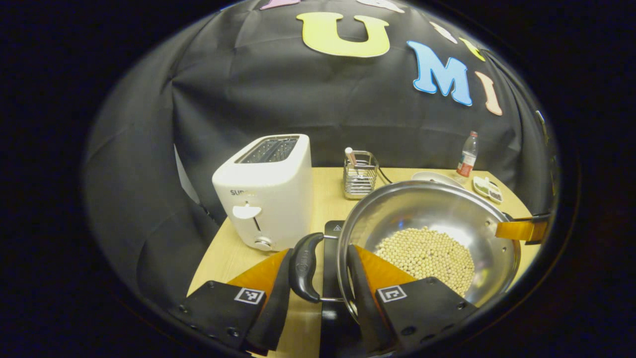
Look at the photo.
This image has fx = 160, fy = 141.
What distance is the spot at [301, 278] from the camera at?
9.5 cm
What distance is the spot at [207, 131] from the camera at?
45.1 cm
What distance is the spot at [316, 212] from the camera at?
37.6 cm
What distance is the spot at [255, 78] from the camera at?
36.7 cm
